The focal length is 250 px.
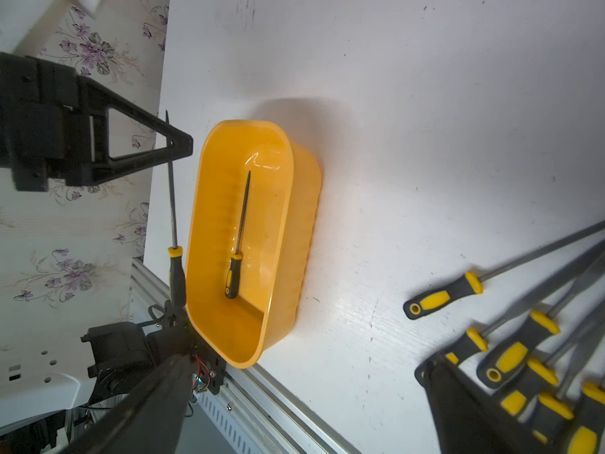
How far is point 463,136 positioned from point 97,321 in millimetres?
788

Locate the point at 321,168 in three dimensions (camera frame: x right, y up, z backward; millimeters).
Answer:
(22, 62, -288)

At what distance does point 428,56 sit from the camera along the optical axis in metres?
0.222

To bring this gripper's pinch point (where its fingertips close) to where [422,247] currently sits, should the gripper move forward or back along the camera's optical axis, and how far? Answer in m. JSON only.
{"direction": "forward", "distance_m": 0.127}

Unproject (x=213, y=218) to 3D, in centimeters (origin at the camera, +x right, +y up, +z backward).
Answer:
(-12.4, 1.2, -35.7)

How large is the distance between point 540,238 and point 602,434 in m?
0.111

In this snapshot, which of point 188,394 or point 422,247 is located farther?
point 422,247

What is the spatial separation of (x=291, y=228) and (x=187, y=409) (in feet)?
0.563

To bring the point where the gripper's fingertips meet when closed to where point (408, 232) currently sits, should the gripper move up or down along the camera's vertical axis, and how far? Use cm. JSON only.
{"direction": "up", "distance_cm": 4.5}

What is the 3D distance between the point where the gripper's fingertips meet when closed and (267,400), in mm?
294

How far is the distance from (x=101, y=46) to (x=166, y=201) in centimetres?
31.8

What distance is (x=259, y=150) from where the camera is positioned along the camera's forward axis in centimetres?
34.8

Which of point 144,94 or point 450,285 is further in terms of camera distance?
point 144,94

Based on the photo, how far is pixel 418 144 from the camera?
8.91 inches

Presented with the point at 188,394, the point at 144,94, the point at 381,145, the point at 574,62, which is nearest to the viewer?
the point at 188,394

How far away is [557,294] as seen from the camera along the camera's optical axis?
17.0 cm

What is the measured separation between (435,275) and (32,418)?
1.456 feet

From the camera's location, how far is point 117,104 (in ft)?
0.593

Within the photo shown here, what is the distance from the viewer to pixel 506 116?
0.621 feet

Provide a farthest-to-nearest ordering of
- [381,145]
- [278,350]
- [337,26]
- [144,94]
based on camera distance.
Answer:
[144,94] > [278,350] > [337,26] > [381,145]

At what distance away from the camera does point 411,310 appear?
0.704 ft

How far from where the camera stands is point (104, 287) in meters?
0.600

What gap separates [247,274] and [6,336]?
20.97 inches

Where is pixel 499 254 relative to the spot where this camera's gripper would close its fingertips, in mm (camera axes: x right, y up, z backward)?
(147, 31, -95)

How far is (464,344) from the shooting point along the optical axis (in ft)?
0.635

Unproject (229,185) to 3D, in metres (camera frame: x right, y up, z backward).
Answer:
(-0.104, 0.056, -0.362)
